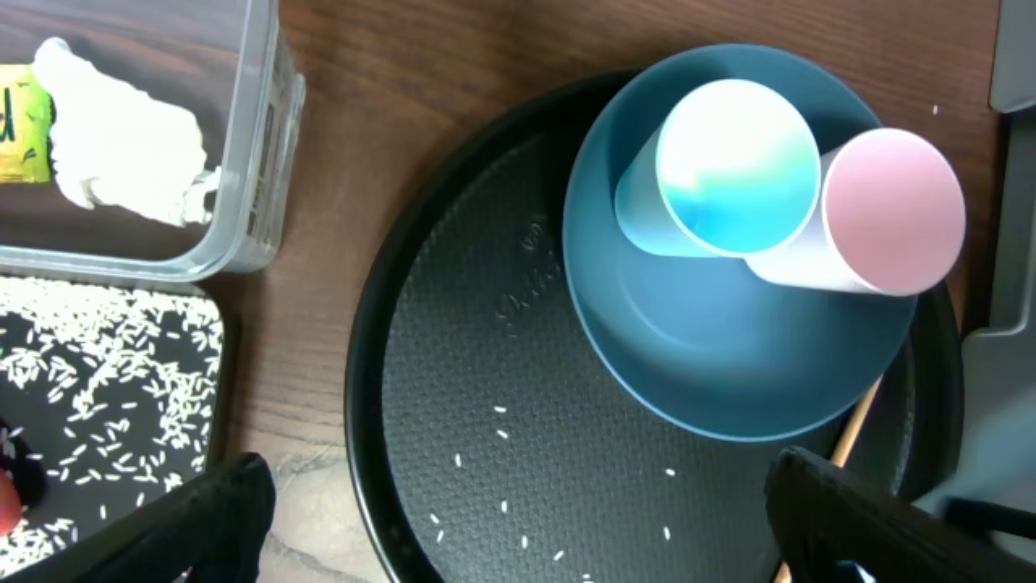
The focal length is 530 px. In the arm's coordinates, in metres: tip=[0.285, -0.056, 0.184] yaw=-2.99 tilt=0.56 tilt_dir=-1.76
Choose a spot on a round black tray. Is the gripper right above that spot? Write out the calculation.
Round black tray: at (470, 345)
Where the gripper would land: (448, 378)
Offset right in the picture ~ 0.011 m
Offset up in the picture ~ 0.018 m
Picture right, in the arm's axes = (cos(yaw), sin(yaw)) = (cos(-2.99), sin(-2.99)) = (-0.989, -0.151)
Picture up, in the arm's axes = (-sin(yaw), cos(yaw)) = (0.151, -0.989)
Move = offset right * picture right + offset up * picture up = 0.011 * (-0.989, -0.151) + 0.018 * (0.151, -0.989) = (-0.008, -0.019) m
Goal = tip + move = (0.285, -0.056) + (-0.008, -0.019) = (0.277, -0.075) m
Length of the move = sqrt((-0.008)**2 + (-0.019)**2) = 0.021 m
Lined up (within 0.02 m)? 0.021 >= 0.02, so no
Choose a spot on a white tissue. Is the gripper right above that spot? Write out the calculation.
White tissue: at (127, 154)
Where the gripper would land: (448, 378)
Offset right in the picture ~ -0.147 m
Offset up in the picture ~ 0.104 m
Picture right, in the arm's axes = (cos(yaw), sin(yaw)) = (cos(-2.99), sin(-2.99)) = (-0.989, -0.151)
Picture up, in the arm's axes = (-sin(yaw), cos(yaw)) = (0.151, -0.989)
Move = offset right * picture right + offset up * picture up = -0.147 * (-0.989, -0.151) + 0.104 * (0.151, -0.989) = (0.161, -0.081) m
Goal = tip + move = (0.285, -0.056) + (0.161, -0.081) = (0.446, -0.137) m
Length of the move = sqrt(0.161**2 + (-0.081)**2) = 0.180 m
Lined up (within 0.02 m)? 0.180 >= 0.02, so no
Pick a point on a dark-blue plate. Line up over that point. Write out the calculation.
Dark-blue plate: at (747, 357)
Where the gripper would land: (448, 378)
Offset right in the picture ~ 0.170 m
Offset up in the picture ~ 0.012 m
Picture right, in the arm's axes = (cos(yaw), sin(yaw)) = (cos(-2.99), sin(-2.99)) = (-0.989, -0.151)
Picture up, in the arm's axes = (-sin(yaw), cos(yaw)) = (0.151, -0.989)
Move = offset right * picture right + offset up * picture up = 0.170 * (-0.989, -0.151) + 0.012 * (0.151, -0.989) = (-0.166, -0.038) m
Goal = tip + move = (0.285, -0.056) + (-0.166, -0.038) = (0.119, -0.094) m
Length of the move = sqrt((-0.166)**2 + (-0.038)**2) = 0.170 m
Lined up already (within 0.02 m)? 0.170 >= 0.02, so no
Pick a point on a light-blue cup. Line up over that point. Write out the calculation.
Light-blue cup: at (717, 191)
Where the gripper would land: (448, 378)
Offset right in the picture ~ 0.129 m
Offset up in the picture ~ 0.097 m
Picture right, in the arm's axes = (cos(yaw), sin(yaw)) = (cos(-2.99), sin(-2.99)) = (-0.989, -0.151)
Picture up, in the arm's axes = (-sin(yaw), cos(yaw)) = (0.151, -0.989)
Move = offset right * picture right + offset up * picture up = 0.129 * (-0.989, -0.151) + 0.097 * (0.151, -0.989) = (-0.113, -0.115) m
Goal = tip + move = (0.285, -0.056) + (-0.113, -0.115) = (0.172, -0.171) m
Length of the move = sqrt((-0.113)**2 + (-0.115)**2) = 0.161 m
Lined up already (within 0.02 m)? 0.161 >= 0.02, so no
